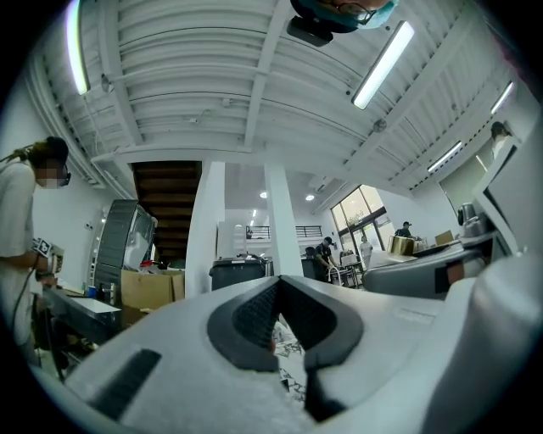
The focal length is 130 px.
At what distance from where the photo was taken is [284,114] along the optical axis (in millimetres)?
1365

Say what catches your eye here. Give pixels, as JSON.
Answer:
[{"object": "ceiling", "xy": [187, 86]}]

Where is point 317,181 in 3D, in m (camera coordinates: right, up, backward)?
(1.937, 1.541, -5.544)

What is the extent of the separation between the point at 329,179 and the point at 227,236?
505.7 centimetres

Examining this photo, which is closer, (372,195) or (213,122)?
(213,122)

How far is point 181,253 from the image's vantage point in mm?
2398

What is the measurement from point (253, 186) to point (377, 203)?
19.166 ft

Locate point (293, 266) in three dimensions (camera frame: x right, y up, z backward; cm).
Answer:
(16.2, -44.9, -108.3)

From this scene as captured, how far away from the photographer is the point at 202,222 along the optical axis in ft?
4.33

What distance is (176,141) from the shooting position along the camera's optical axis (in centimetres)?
129.9

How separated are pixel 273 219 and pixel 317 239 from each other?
6.18 metres

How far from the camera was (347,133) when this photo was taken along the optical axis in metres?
1.61

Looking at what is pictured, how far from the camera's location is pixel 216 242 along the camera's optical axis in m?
2.27

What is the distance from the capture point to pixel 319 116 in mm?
1379

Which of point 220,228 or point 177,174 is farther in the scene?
point 220,228

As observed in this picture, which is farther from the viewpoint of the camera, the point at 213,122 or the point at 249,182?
the point at 249,182

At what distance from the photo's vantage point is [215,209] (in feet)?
6.82

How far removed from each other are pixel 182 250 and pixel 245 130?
264.7 cm
